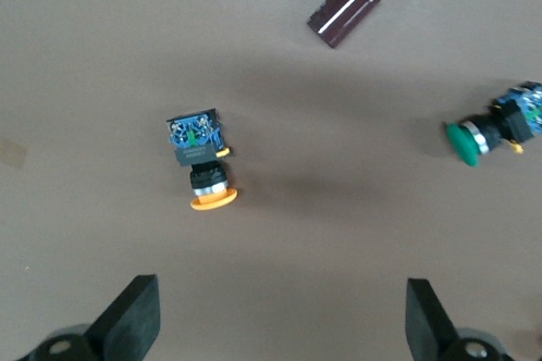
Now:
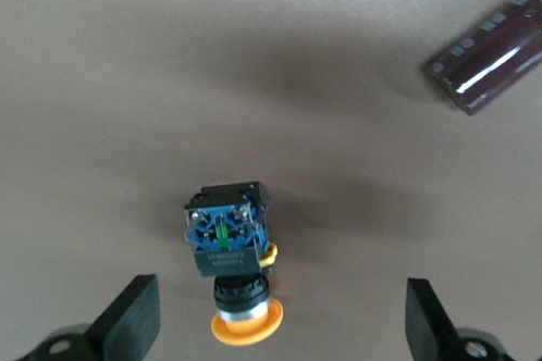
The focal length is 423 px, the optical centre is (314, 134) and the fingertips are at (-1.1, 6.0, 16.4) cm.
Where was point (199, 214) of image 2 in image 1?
[176, 125]
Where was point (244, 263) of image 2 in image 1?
[206, 154]
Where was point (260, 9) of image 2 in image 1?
out of view
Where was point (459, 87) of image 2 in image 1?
[319, 30]
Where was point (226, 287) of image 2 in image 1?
[196, 172]
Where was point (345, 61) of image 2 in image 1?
[259, 24]
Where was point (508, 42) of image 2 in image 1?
[343, 1]
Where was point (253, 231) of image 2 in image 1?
[209, 132]
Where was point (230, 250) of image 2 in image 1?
[196, 146]
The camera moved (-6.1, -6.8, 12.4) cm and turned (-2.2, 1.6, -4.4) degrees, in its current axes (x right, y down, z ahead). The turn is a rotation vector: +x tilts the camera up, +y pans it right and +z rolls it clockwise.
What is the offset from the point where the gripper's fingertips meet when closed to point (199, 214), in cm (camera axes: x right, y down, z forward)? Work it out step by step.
In image 1: (176, 125)
Lens distortion: small
With the camera's turn undone = (176, 125) rotated by (2.2, -1.6, 4.4) degrees = (164, 97)
Shift in y = 97 − 214 = -117 px
Pixels from centre = 97 − 134 = -37 px
Depth = (focal length × move down − pixels from centre × move ahead) / shift = (423 × (-6.8) − (-37) × 12.4) / (-117) = (-2876.4 − (-458.8)) / (-117) = -2417.6 / (-117) = 20.7 cm
Right of the camera = (x − centre x) × depth / focal length = (199 − 314) × 20.7 / 423 = -5.6 cm
Down from the camera = (y − centre y) × depth / focal length = (214 − 134) × 20.7 / 423 = 3.9 cm
From the fingertips = (right, down, depth) − fingertips = (-5.6, 3.9, 20.7) − (-1.1, 6.0, 16.4) = (-4.5, -2.1, 4.3) cm
Between the fingers? no
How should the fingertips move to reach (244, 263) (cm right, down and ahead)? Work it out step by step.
In image 1: (206, 154)
Lens distortion: small
With the camera's turn undone = (206, 154) rotated by (2.2, -1.6, 4.4) degrees = (193, 129)
Shift in y = 129 − 263 = -134 px
Pixels from centre = 129 − 134 = -5 px
Depth = (focal length × move down − pixels from centre × move ahead) / shift = (423 × (-6.8) − (-5) × 12.4) / (-134) = (-2876.4 − (-62)) / (-134) = -2814.4 / (-134) = 21.0 cm
Right of the camera = (x − centre x) × depth / focal length = (244 − 314) × 21.0 / 423 = -3.5 cm
Down from the camera = (y − centre y) × depth / focal length = (263 − 134) × 21.0 / 423 = 6.4 cm
From the fingertips = (right, down, depth) − fingertips = (-3.5, 6.4, 21.0) − (-1.1, 6.0, 16.4) = (-2.4, 0.4, 4.6) cm
Between the fingers? no
